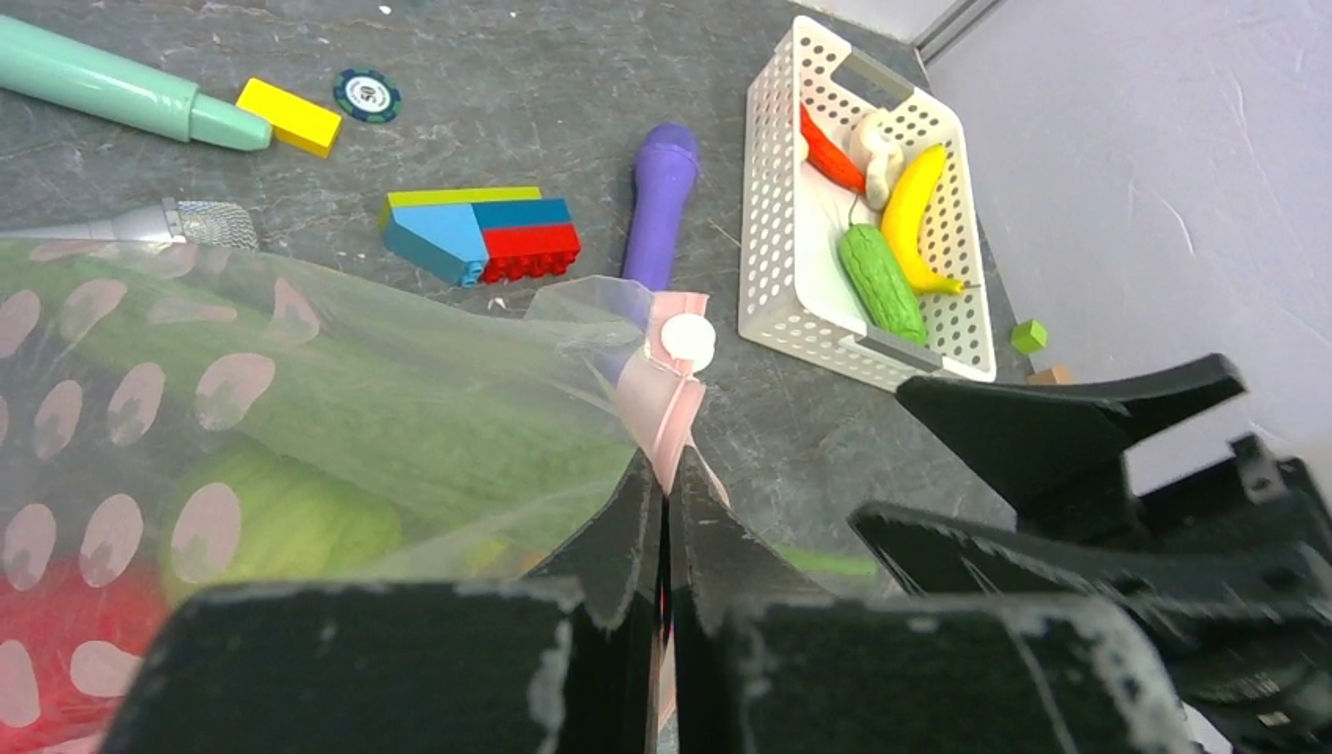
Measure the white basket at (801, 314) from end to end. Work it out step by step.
Real size ≈ 29.4 cm
Opposite edges: (865, 383), (877, 62)
Size in the image = √((877 − 865)² + (383 − 62)²) = 321 px
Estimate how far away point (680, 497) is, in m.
0.11
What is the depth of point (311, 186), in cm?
39.7
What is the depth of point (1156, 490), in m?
0.26
